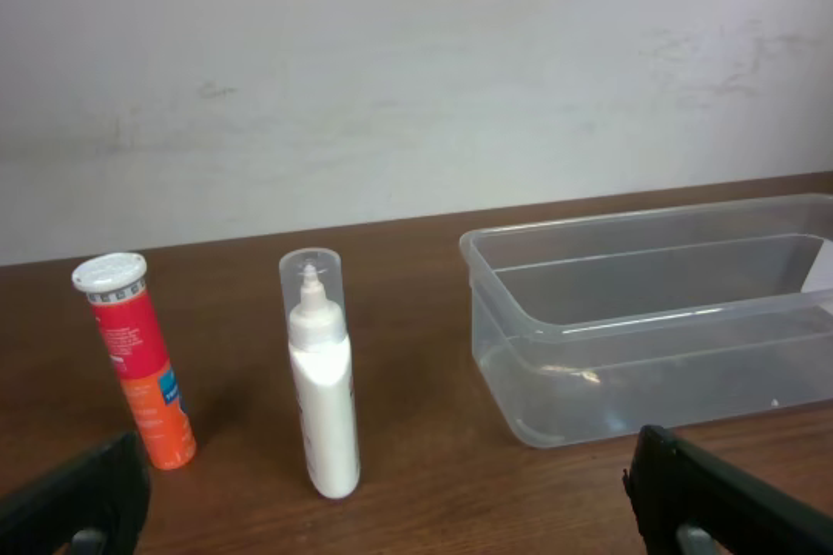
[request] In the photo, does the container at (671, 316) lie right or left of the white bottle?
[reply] right
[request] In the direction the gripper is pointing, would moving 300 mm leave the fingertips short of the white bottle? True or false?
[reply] false
